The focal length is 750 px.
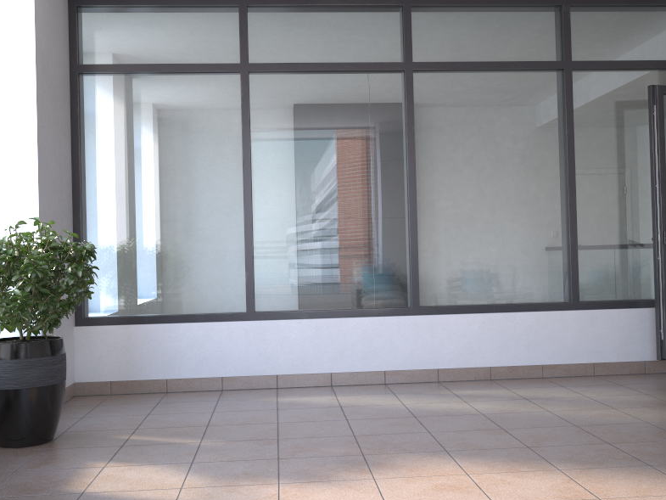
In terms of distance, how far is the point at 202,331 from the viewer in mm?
5488

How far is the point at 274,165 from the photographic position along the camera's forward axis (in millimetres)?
5616

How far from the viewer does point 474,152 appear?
18.8ft

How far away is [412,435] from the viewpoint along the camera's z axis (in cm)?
392

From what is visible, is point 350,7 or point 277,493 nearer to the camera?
point 277,493

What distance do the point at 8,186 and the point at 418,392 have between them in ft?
9.84

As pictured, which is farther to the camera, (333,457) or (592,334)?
(592,334)

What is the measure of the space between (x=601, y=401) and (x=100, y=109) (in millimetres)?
4003

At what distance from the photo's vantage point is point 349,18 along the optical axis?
5.68m

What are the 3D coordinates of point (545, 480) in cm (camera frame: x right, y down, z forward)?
(87, 94, 307)

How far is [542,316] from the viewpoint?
5.69 m

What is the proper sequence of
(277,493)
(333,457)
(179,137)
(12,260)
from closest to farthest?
(277,493) → (333,457) → (12,260) → (179,137)

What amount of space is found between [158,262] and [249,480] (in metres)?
2.67

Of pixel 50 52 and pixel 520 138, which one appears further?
pixel 520 138

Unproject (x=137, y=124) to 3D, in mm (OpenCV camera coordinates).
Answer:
(-1438, -925, 5543)

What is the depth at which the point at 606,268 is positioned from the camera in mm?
5797

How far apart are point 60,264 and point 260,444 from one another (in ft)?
4.65

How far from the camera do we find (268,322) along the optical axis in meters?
5.53

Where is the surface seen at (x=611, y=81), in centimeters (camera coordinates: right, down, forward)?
(215, -131, 583)

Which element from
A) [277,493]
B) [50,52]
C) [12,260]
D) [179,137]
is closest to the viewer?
[277,493]

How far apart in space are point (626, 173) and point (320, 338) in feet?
8.80

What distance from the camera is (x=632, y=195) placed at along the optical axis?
229 inches

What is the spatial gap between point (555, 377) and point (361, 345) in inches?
58.7
